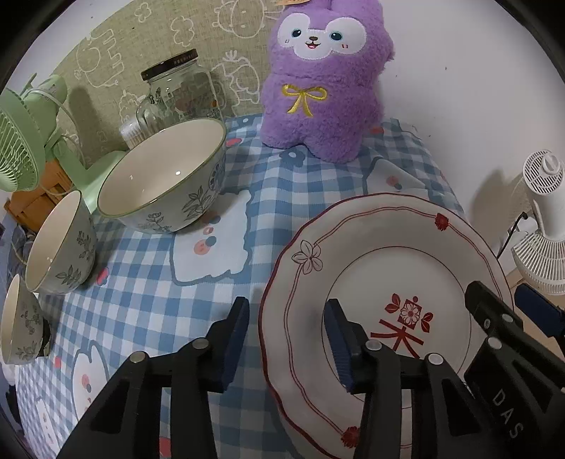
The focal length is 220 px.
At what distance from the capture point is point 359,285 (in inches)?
5.37

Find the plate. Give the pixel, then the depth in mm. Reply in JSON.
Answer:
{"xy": [385, 282], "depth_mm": 135}

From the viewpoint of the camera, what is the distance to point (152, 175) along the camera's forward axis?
179 millimetres

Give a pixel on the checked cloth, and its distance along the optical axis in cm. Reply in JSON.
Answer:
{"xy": [148, 293], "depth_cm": 15.7}

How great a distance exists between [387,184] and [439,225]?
71 millimetres

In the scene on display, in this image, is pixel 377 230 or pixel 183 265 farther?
pixel 183 265

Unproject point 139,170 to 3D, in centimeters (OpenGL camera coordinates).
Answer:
(-14.4, 7.6, -17.0)

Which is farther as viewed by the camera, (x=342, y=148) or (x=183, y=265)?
(x=342, y=148)

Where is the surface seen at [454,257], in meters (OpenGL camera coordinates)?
(0.125, -0.008, -0.125)

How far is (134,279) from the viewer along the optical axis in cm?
16.5

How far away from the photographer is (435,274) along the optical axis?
130mm

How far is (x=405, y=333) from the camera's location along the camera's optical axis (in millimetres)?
117

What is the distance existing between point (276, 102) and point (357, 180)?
113mm

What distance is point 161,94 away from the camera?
17.0cm

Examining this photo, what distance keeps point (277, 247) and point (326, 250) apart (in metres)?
0.04

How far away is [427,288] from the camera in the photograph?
0.13 m

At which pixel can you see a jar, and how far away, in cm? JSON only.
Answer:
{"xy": [178, 93], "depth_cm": 17.6}

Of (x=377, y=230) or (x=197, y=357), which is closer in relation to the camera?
(x=197, y=357)

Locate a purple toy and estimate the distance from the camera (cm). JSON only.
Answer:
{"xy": [323, 102], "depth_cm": 16.4}

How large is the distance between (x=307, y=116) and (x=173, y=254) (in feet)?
0.58

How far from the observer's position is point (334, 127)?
7.06 inches
